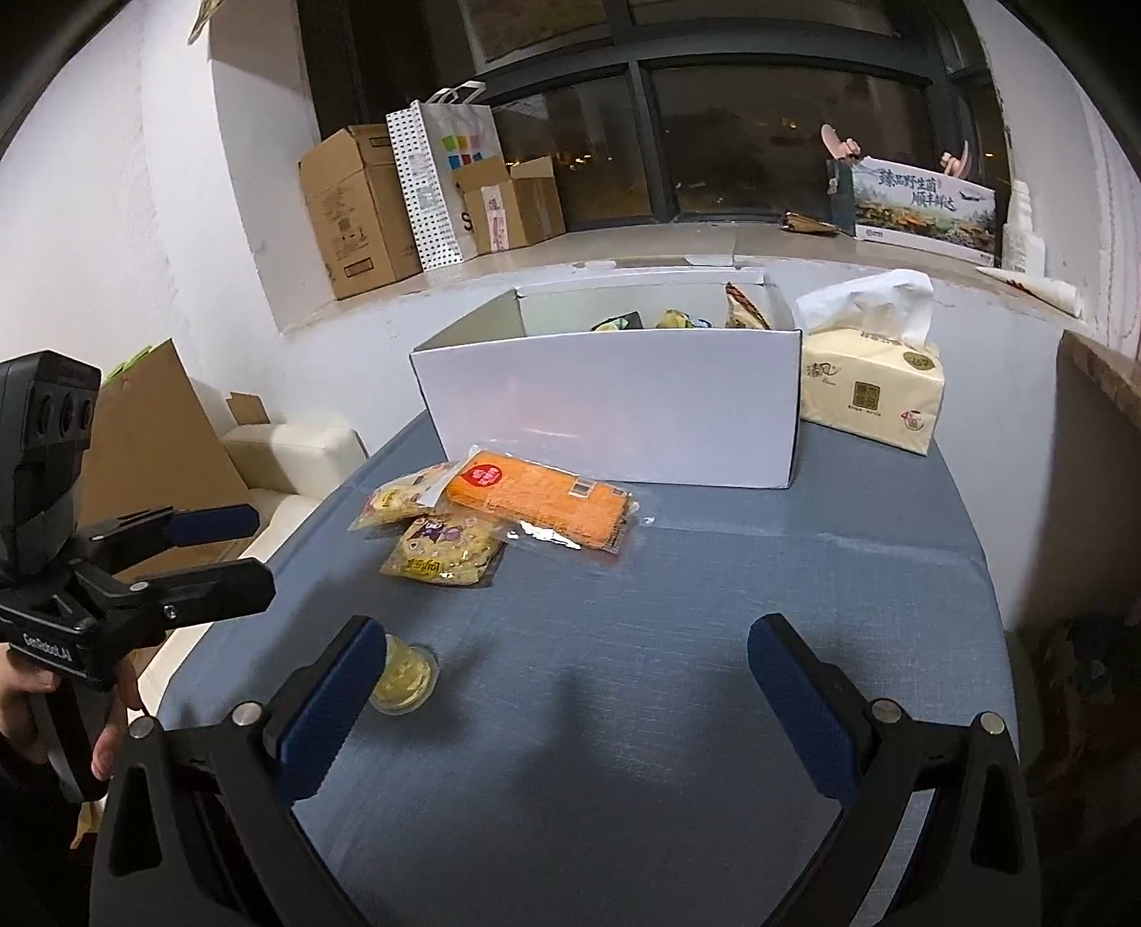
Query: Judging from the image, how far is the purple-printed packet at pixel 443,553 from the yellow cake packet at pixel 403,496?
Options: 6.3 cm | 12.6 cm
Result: 6.3 cm
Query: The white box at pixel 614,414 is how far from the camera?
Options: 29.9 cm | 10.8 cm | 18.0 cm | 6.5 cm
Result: 29.9 cm
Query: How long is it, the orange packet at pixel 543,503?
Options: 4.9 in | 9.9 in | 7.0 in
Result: 4.9 in
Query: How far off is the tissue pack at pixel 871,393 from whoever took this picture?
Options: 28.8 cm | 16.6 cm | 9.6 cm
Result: 28.8 cm
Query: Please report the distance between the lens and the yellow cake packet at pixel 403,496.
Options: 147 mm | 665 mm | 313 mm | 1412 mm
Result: 313 mm
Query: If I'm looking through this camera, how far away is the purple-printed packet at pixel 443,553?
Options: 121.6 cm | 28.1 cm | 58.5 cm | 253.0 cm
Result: 28.1 cm
